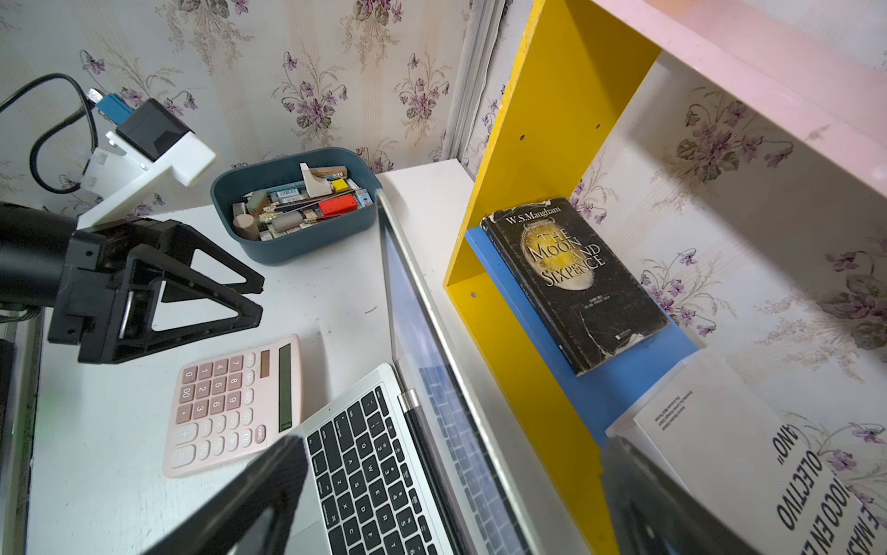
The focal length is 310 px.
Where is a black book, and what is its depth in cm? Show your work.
Pixel: (598, 313)
Edges: (531, 204), (624, 350)
Size in pixels = √((624 − 531)² + (350 − 204)²) = 173 px
True size ≈ 21.4 cm
Depth = focal length × true size ÷ size in pixels = 310 × 21.4 ÷ 173 = 38.3 cm
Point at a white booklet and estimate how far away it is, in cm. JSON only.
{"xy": [700, 424], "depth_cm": 28.8}
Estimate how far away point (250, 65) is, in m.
0.48
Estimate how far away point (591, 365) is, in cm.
32.6
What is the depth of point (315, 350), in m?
0.44
